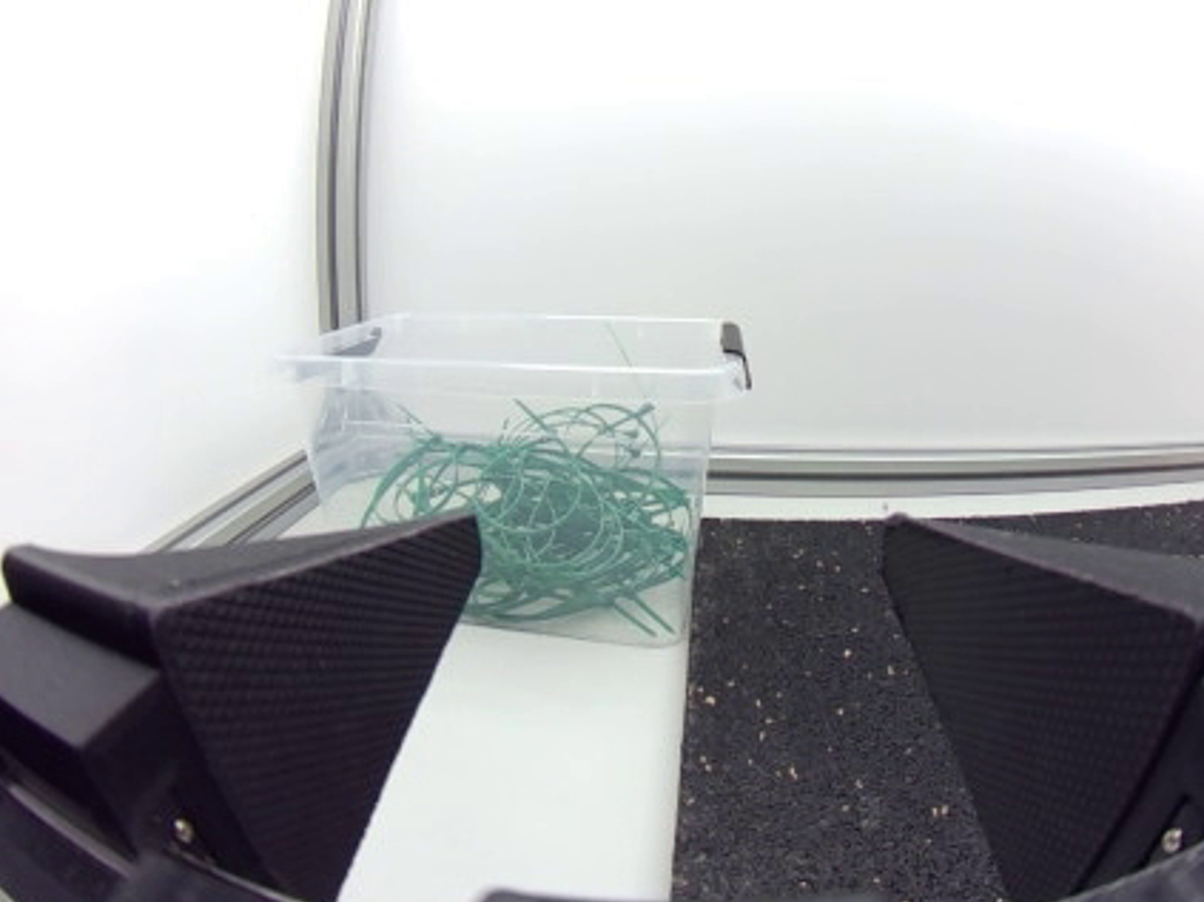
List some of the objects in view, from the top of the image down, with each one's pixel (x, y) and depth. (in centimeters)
- clear plastic bin: [582, 448], 32.7 cm
- green cable: [576, 510], 34.0 cm

